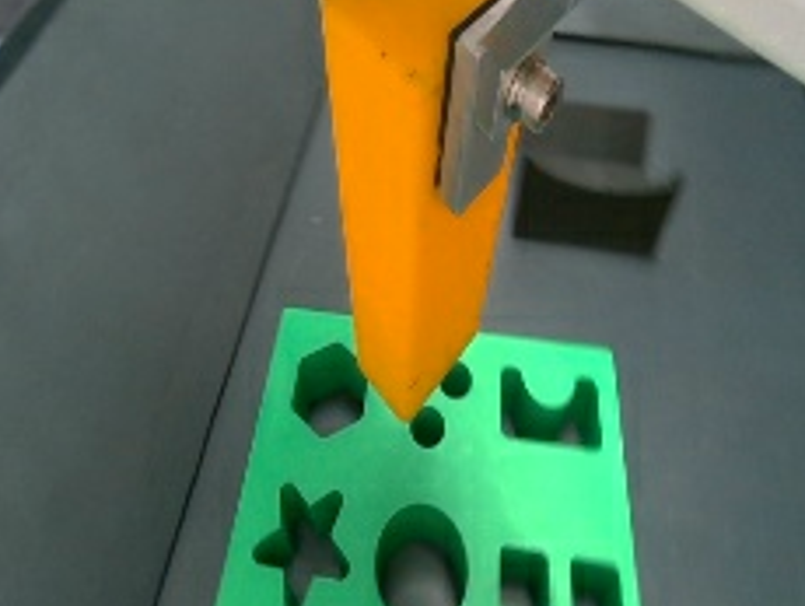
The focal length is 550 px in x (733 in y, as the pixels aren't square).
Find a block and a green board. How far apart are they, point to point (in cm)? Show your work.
Block: pixel (418, 271), depth ≈ 15.9 cm
Green board: pixel (512, 478), depth ≈ 33.0 cm
Difference in the image plane ≈ 12.4 cm
Depth difference = 33.0 − 15.9 = 17.1 cm
Total distance = √(difference in the image plane² + depth difference²) = √(12.4² + 17.1²) = 21.1 cm
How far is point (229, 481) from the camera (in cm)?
38.8
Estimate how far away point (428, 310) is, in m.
0.180
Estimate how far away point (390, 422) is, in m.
0.350
